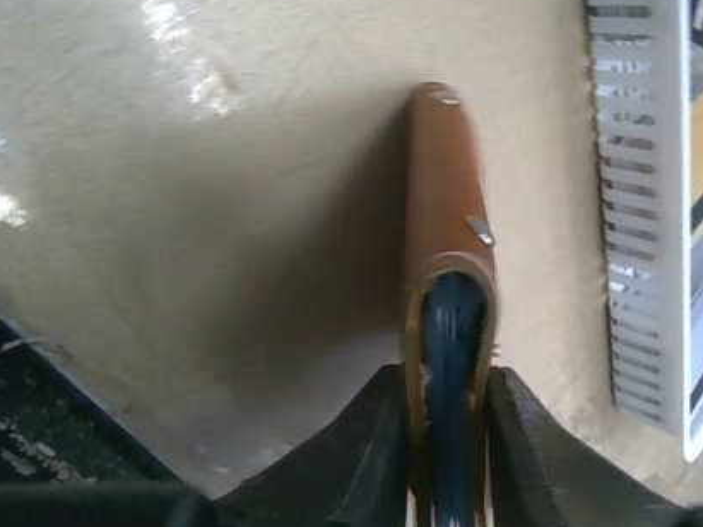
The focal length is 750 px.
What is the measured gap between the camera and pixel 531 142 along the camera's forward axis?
0.815 feet

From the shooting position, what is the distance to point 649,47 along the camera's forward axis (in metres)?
0.239

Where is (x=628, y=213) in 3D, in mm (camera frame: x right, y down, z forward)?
(109, -20, 281)

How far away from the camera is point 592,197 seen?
0.289 metres

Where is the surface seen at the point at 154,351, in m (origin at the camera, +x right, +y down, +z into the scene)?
(-0.040, 0.018, 0.161)

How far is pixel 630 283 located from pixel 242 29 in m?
0.205

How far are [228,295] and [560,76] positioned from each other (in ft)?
0.489

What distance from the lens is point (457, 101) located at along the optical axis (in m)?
0.200

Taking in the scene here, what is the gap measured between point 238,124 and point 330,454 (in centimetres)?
8.9

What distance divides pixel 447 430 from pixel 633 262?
0.196 meters

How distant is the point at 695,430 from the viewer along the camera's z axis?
12.95 inches

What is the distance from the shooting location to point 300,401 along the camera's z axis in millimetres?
194

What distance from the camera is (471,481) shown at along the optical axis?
125 millimetres

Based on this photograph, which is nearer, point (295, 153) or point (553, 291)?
point (295, 153)

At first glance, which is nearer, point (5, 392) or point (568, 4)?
point (5, 392)

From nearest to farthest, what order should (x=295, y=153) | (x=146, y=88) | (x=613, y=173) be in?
(x=146, y=88) → (x=295, y=153) → (x=613, y=173)

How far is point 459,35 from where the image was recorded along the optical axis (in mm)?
210

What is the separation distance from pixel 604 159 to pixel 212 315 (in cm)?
17.9

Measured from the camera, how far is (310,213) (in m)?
0.183

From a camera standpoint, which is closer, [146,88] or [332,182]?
[146,88]

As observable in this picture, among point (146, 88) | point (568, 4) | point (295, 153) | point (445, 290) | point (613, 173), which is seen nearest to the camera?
point (445, 290)

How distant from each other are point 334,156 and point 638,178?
14.1cm

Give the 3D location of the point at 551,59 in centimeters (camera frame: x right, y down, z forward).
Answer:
(6.9, -7.0, 24.8)
